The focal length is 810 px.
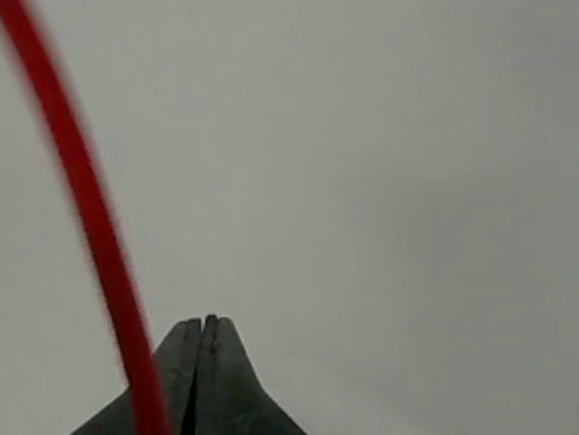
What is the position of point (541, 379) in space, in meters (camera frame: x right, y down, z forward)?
(0.065, 0.042, 0.212)

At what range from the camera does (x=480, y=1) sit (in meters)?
0.243

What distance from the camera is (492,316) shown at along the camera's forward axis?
221 mm

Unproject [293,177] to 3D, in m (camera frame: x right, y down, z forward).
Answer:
(0.001, -0.013, 0.259)

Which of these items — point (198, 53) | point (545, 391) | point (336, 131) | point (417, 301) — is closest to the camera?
point (545, 391)

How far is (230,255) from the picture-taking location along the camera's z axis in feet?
0.863

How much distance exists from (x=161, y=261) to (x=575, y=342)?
0.444 feet

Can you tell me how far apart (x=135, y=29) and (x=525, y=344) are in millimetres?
182

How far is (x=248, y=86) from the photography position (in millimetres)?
274

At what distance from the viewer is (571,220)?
0.218 meters

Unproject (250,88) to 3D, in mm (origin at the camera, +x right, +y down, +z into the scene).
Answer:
(-13, -44, 273)

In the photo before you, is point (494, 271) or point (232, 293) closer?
point (494, 271)

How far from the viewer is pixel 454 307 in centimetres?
22.7

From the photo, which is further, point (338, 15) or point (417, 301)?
point (338, 15)

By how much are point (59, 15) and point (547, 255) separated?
0.215 metres

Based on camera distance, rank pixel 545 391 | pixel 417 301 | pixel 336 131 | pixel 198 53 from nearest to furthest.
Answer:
pixel 545 391
pixel 417 301
pixel 336 131
pixel 198 53

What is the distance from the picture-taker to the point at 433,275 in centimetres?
23.1

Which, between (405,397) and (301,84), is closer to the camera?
(405,397)

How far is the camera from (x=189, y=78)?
11.27 inches

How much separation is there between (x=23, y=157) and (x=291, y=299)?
136mm

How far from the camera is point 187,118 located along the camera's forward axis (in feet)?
0.928

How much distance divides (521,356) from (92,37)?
200 millimetres

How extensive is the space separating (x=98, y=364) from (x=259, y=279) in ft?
0.227
